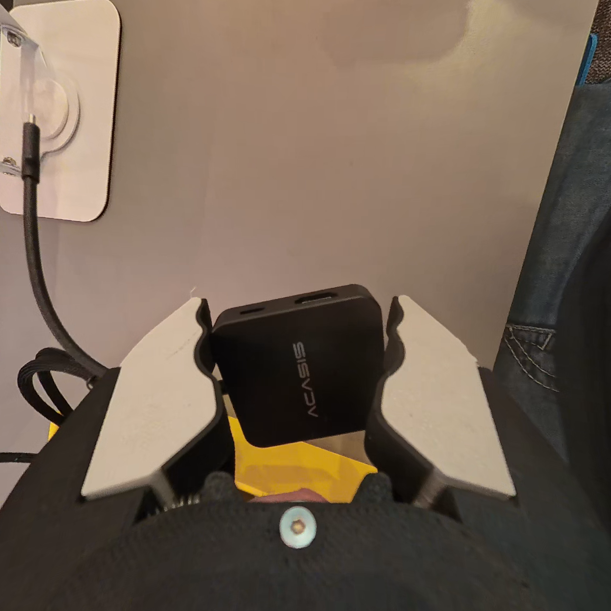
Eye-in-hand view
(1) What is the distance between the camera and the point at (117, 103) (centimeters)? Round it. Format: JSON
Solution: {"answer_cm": 32}
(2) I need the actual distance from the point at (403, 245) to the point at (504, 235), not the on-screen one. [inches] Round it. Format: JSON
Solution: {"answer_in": 3}
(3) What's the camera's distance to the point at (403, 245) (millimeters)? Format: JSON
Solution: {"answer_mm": 258}
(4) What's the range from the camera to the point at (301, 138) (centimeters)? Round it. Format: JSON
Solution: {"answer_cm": 28}
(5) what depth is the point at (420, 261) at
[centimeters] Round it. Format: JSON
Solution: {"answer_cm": 25}
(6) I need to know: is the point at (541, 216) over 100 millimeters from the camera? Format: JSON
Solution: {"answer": true}
